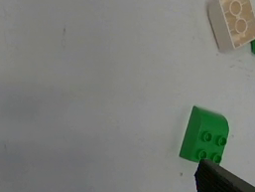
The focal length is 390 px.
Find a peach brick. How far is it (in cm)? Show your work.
Pixel: (232, 19)
Endpoints: (211, 26), (253, 12)
Span in pixels = √((253 − 211)² + (26 − 12)²) = 44 px
True span ≈ 3.6 cm
Distance from the camera = focal length × true span / span in pixels = 390 × 3.6 / 44 = 31.9 cm
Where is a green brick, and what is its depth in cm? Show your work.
Pixel: (205, 133)
Endpoints: (198, 162), (213, 111)
Span in pixels = √((213 − 198)² + (162 − 111)²) = 53 px
True span ≈ 4.6 cm
Distance from the camera = focal length × true span / span in pixels = 390 × 4.6 / 53 = 33.8 cm
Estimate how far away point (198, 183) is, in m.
0.147
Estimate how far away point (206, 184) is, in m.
0.136
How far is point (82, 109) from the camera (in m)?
0.308
